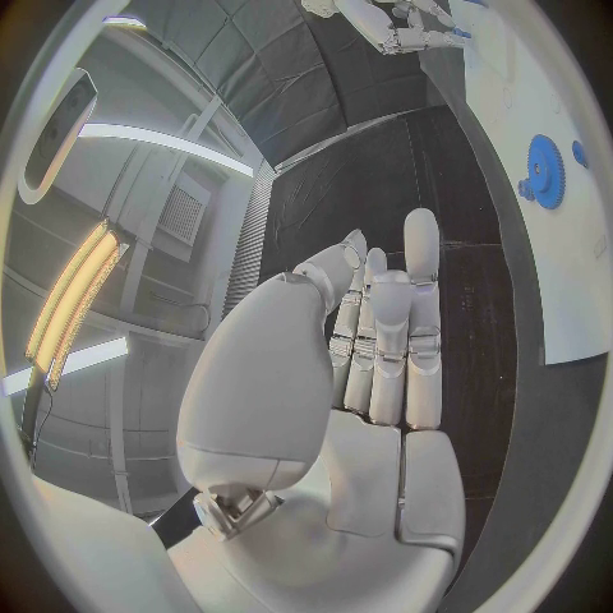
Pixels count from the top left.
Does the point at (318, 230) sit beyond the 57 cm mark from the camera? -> yes
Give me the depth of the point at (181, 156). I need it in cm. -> Depth: 114.8 cm.
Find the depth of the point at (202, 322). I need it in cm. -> Roughly 156.3 cm from the viewpoint.
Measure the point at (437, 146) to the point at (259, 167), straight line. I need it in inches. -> Around 60.6 in, point to point.
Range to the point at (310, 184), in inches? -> Depth: 40.4 in.
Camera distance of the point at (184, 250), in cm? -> Around 158.2 cm.
